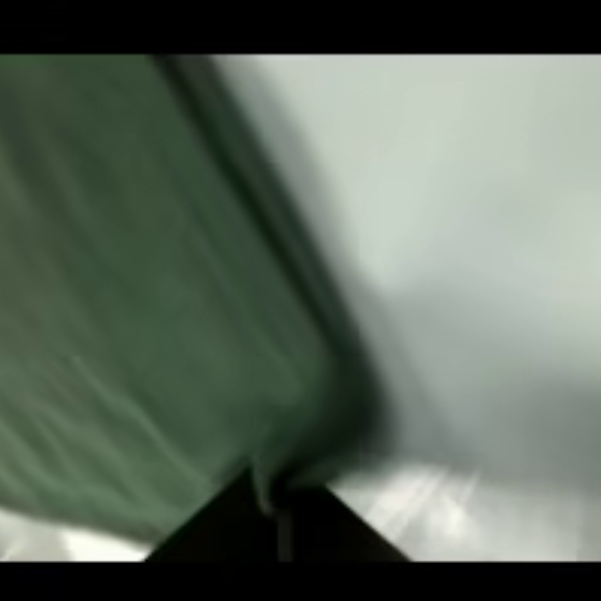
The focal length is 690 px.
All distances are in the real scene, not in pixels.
Operator: Measure how far pixel (551, 276) and pixel (542, 188) are from each other. Tell me briefly.
Robot: Around 0.015 metres.
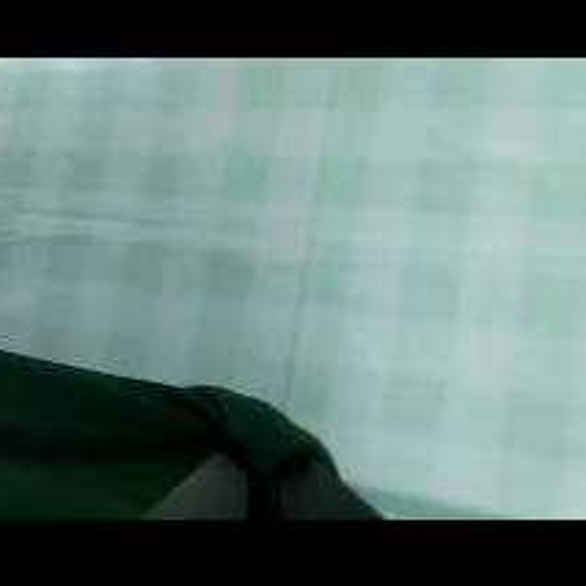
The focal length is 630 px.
Operator: Measure how far pixel (535, 152) and pixel (397, 210) are from each other. Tell me briefly.
Robot: Around 0.099 metres.
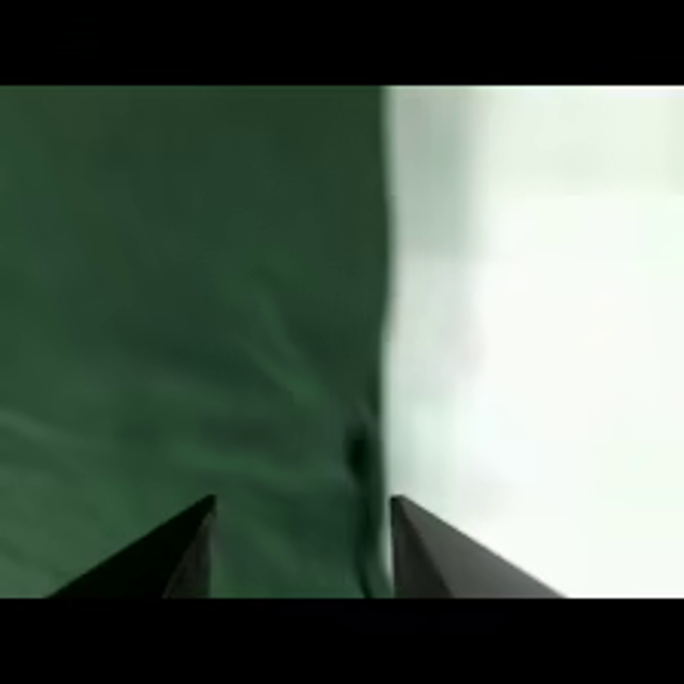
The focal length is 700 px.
Operator: Measure how far pixel (71, 181) and pixel (575, 120) are from each other. Tell me briefly.
Robot: Around 0.152 metres.
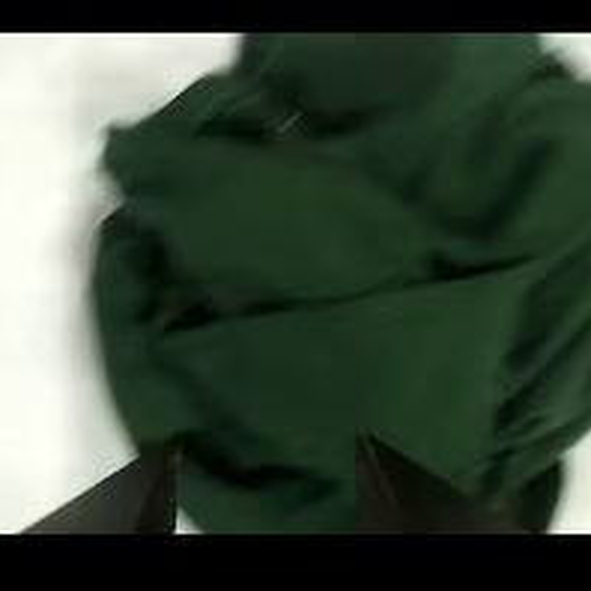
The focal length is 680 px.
Operator: Measure how far pixel (108, 335) and pixel (341, 255) are from each other. Tell me briefly.
Robot: Around 0.112 metres.
